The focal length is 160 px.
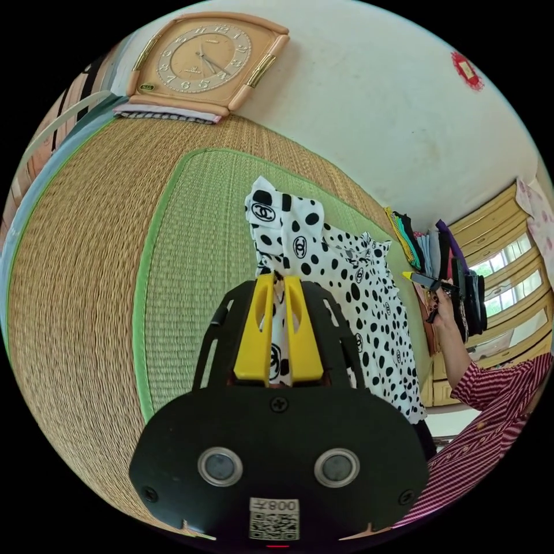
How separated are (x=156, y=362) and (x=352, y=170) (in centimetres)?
95.4

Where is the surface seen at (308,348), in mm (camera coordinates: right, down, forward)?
(13, 32, 73)

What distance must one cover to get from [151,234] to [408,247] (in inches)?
45.76

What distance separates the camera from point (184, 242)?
0.188m

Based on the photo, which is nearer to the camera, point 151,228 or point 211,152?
point 151,228

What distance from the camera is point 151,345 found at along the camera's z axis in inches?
5.25

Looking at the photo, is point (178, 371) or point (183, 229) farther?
point (183, 229)

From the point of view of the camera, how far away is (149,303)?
0.144m

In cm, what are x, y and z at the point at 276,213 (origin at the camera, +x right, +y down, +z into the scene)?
(-0.7, -11.4, 26.0)

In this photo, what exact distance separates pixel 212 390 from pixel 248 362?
0.021m

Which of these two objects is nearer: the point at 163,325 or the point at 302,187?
the point at 163,325

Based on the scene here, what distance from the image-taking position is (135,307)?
135mm

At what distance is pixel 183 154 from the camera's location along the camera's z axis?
0.778 feet

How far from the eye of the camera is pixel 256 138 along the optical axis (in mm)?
400

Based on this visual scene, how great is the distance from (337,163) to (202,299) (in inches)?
31.39

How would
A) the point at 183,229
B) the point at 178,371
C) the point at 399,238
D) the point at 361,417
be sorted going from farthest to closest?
the point at 399,238
the point at 183,229
the point at 178,371
the point at 361,417

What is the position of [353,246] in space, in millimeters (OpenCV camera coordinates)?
(198, -95, 413)

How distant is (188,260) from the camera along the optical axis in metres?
0.184

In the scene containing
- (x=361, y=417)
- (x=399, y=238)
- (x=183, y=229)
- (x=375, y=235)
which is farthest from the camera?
(x=399, y=238)

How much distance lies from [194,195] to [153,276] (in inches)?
5.82

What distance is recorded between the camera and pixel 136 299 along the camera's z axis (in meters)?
0.138

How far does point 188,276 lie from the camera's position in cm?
17.7

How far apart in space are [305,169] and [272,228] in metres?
0.359
